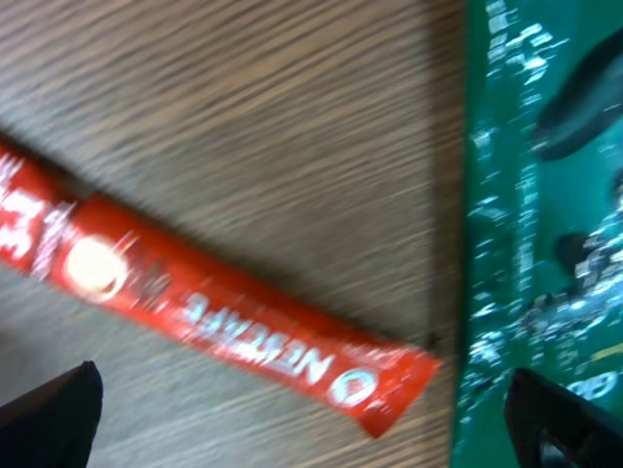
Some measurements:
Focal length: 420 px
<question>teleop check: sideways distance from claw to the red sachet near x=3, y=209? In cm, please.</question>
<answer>left 8.1</answer>
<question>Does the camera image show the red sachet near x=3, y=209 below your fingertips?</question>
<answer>no</answer>
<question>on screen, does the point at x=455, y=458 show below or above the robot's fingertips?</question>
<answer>below</answer>
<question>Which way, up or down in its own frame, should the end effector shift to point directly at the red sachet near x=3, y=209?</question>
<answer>up</answer>
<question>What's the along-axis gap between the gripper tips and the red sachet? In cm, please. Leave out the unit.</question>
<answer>3.3</answer>
